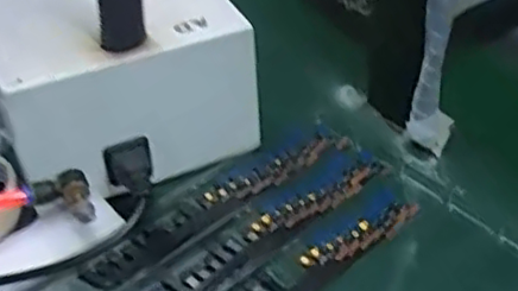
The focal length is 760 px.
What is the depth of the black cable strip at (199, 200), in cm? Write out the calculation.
Endpoints: (83, 281), (331, 131)
Physical size ≈ 19.3 cm
Apparent size = √((331 - 83)² + (281 - 131)²) = 290 px
Depth = focal length · physical size / apparent size = 760 · 19.3 / 290 = 50.6 cm
